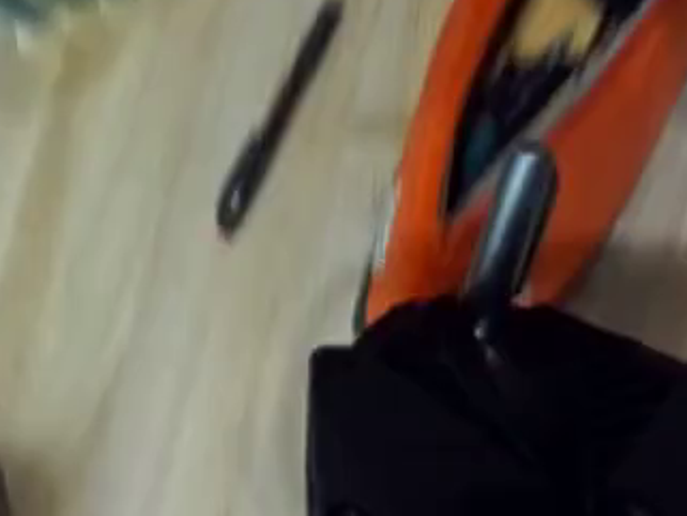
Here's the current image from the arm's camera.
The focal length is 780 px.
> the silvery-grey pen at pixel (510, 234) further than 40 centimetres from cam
no
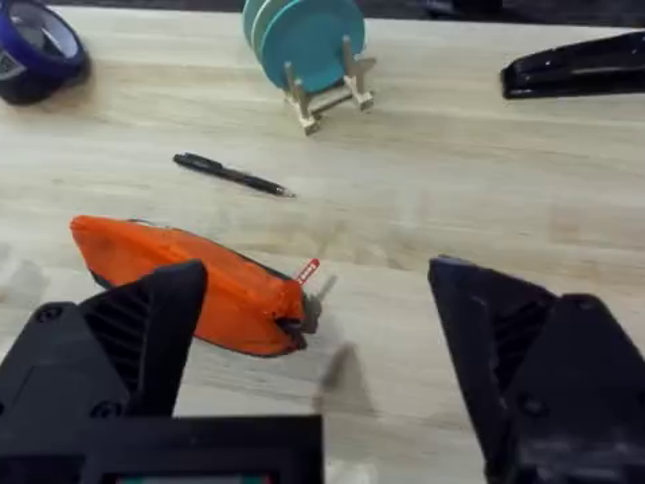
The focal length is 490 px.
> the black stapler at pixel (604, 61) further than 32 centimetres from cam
yes
